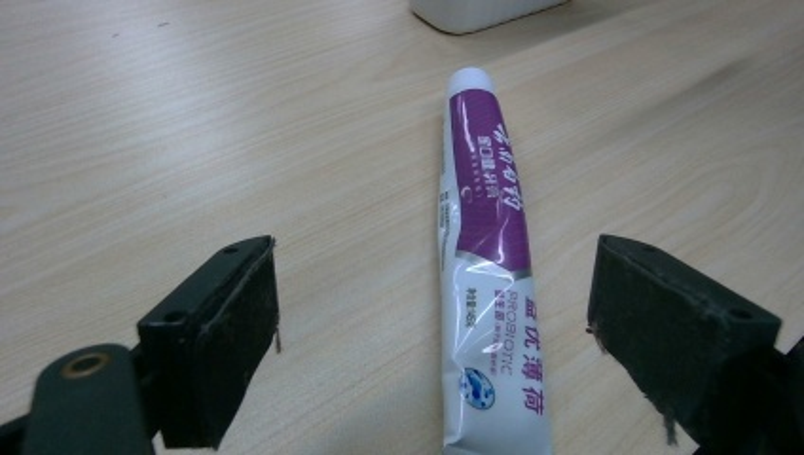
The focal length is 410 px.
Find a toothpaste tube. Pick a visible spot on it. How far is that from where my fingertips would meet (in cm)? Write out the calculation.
Where the fingertips would meet: pixel (437, 255), depth ≈ 11.4 cm
Toothpaste tube: pixel (492, 372), depth ≈ 12.9 cm
Ahead = object depth − fingertip depth = 12.9 − 11.4 = 1.5 cm
Right of the fingertips ≈ 1.9 cm
Down from the fingertips ≈ 3.8 cm
Straight-line distance = √(ahead² + right² + down²) = √(1.5² + 1.9² + 3.8²) = 4.5 cm
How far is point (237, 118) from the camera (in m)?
0.239
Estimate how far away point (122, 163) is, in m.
0.212
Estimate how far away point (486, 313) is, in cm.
14.0
